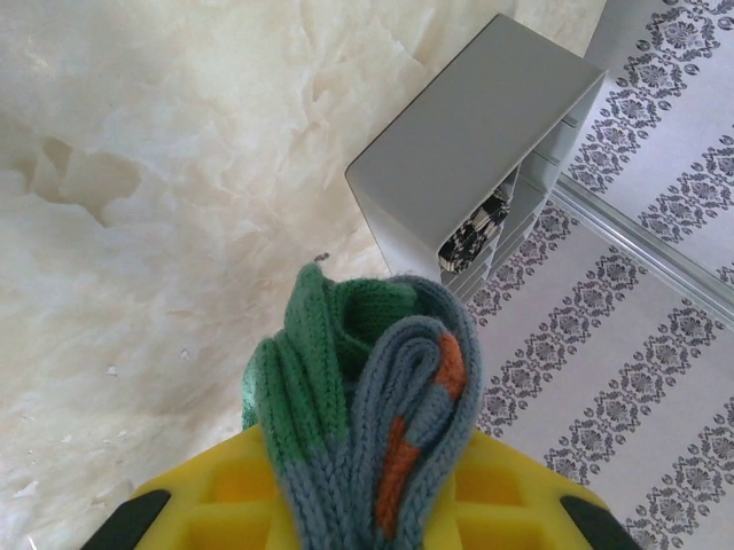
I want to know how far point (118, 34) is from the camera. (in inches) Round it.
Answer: 5 in
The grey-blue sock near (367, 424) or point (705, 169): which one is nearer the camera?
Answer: the grey-blue sock near (367, 424)
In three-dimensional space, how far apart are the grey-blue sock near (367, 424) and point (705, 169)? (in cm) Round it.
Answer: 67 cm
